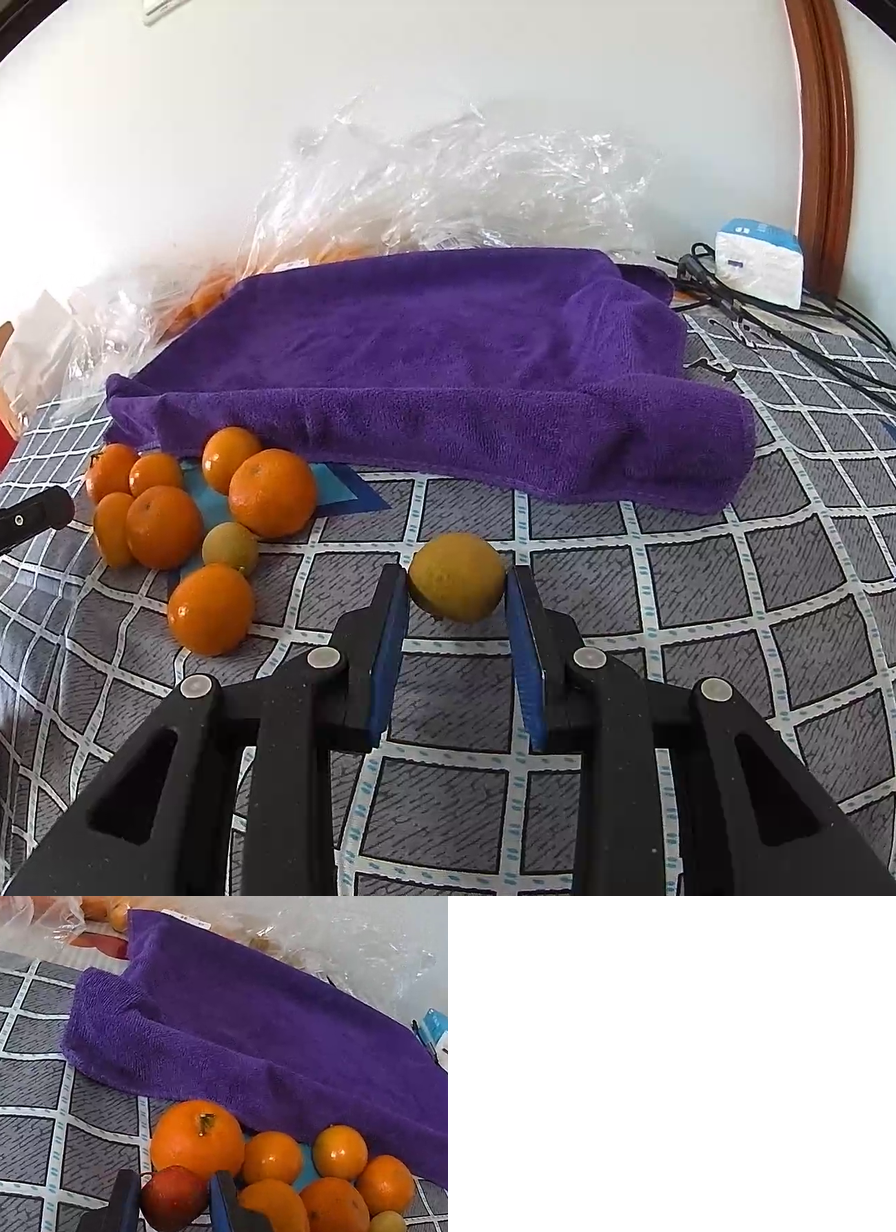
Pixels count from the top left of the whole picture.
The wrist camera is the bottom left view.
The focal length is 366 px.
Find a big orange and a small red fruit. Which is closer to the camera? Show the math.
Big orange: pixel (197, 1139), depth ~ 14.6 cm
Small red fruit: pixel (174, 1199), depth ~ 10.9 cm
Compare the depths: 10.9 < 14.6
Closer to the camera: small red fruit
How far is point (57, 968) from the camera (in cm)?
24.7
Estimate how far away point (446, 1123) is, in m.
0.282
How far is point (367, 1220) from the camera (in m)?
0.151
